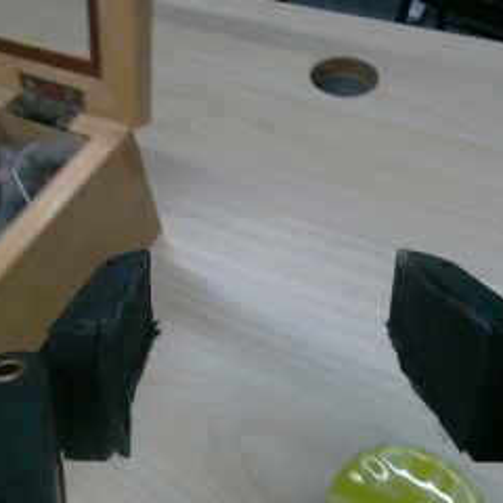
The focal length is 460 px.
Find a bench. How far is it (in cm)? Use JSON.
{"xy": [420, 210], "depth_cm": 25.8}
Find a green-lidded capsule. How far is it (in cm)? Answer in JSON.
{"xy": [401, 474], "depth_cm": 15.0}
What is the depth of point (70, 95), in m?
0.21
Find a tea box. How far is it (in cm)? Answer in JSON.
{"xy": [1, 304], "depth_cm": 16.3}
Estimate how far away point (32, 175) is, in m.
0.20
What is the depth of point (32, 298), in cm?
17.8
